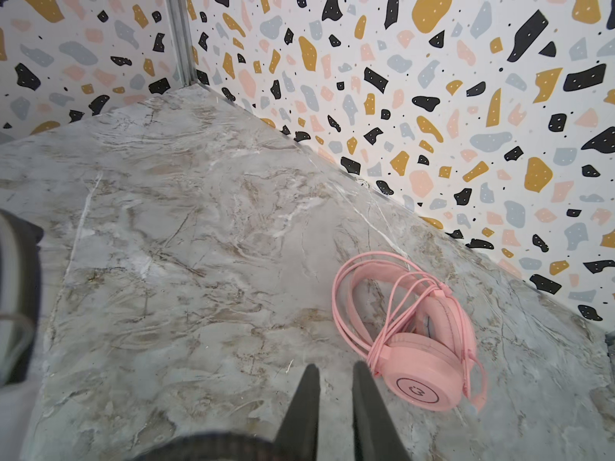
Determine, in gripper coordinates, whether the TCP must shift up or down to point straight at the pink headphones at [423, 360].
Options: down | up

down

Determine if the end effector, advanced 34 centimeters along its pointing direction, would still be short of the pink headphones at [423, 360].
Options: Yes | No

No

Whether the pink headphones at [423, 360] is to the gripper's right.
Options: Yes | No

Yes

